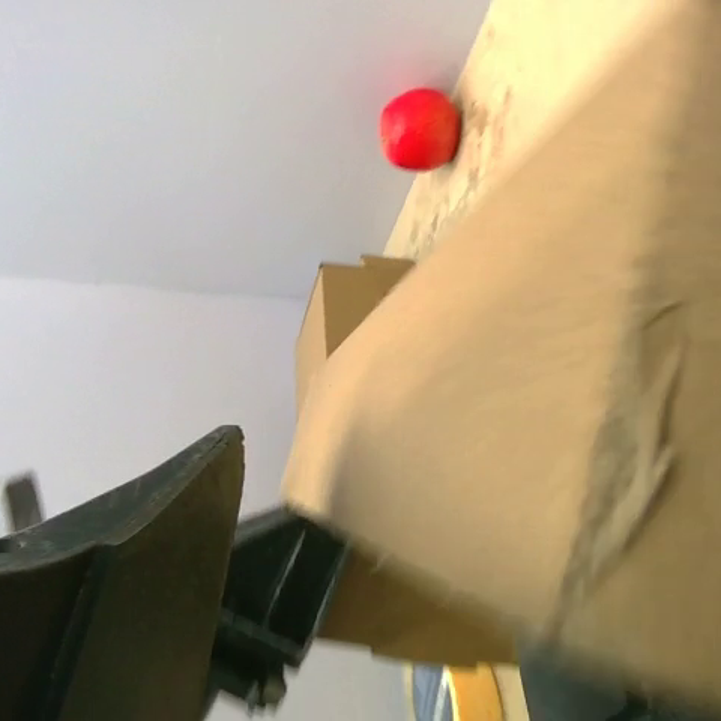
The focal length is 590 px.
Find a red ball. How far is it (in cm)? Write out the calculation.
Pixel: (421, 119)
Opposite edges: (420, 89), (420, 170)
Size in the image = 170 - 89 = 81 px
Real size: about 7.2 cm
Distance from the camera = focal length * real size / size in the image = 590 * 7.2 / 81 = 52.4 cm
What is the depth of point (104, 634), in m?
0.071
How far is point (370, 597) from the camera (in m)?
0.287
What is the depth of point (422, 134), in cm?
54.6
